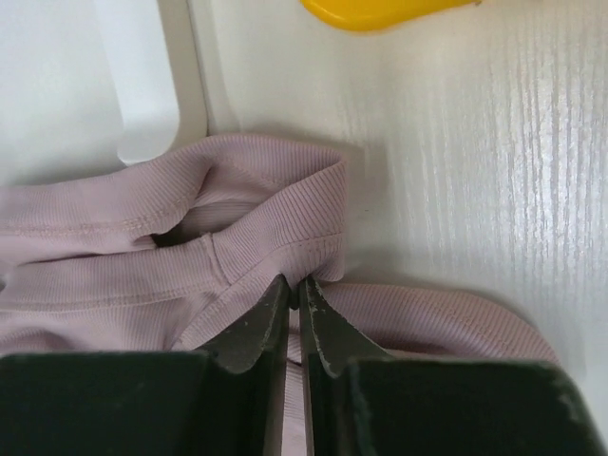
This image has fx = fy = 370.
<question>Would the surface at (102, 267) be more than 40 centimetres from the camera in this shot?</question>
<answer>No.</answer>
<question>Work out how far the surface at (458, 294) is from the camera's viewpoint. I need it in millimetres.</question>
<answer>Around 148 millimetres.</answer>
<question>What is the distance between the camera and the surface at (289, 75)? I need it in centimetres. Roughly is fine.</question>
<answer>Around 15 centimetres.</answer>
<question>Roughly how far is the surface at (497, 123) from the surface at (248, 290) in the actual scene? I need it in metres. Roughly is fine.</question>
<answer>Around 0.11 metres.</answer>
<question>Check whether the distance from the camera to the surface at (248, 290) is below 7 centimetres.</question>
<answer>No.</answer>
